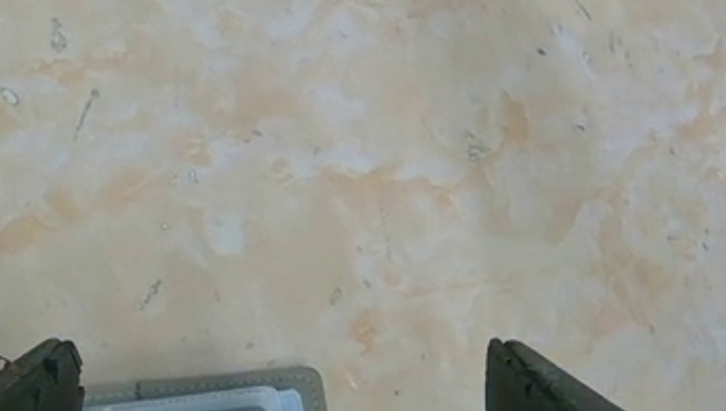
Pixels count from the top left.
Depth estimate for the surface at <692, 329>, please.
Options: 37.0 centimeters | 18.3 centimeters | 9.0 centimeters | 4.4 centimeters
37.0 centimeters
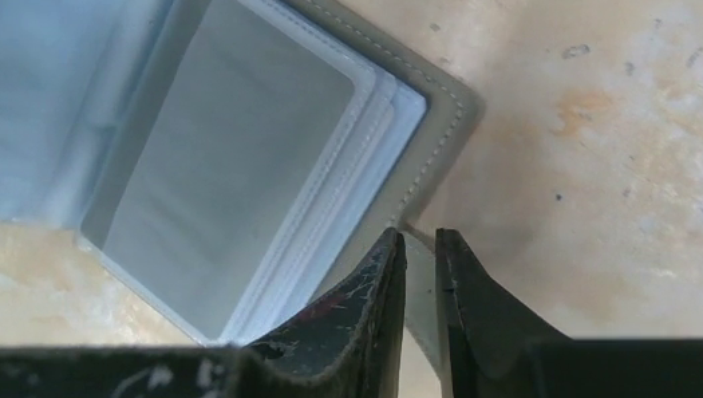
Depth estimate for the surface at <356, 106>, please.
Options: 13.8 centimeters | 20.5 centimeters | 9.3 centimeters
13.8 centimeters
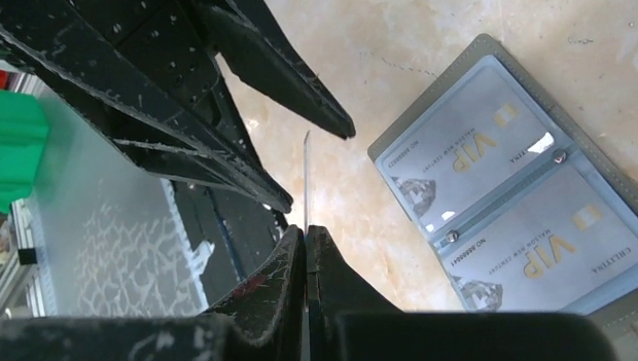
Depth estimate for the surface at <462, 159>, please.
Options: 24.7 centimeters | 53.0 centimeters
24.7 centimeters
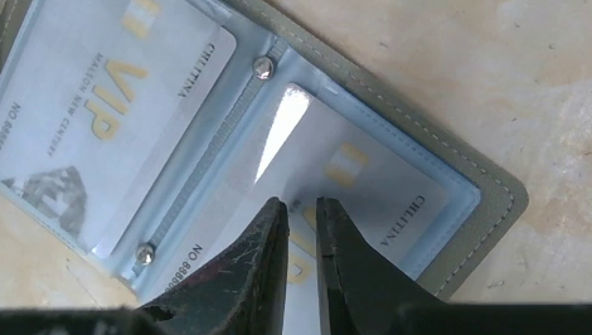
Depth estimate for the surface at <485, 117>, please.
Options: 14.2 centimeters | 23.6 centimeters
14.2 centimeters
